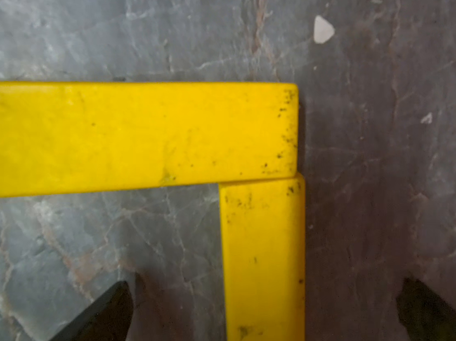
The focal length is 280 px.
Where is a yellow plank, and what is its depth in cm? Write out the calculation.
Position in the image: (52, 137)
Edge pixels: (126, 83), (126, 189)
Size in the image = 189 - 83 = 106 px
Actual size ≈ 2.9 cm
Depth = focal length · actual size / size in the image = 280 · 2.9 / 106 = 7.7 cm
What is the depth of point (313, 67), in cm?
10.9
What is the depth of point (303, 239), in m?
0.104
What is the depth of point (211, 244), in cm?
11.0
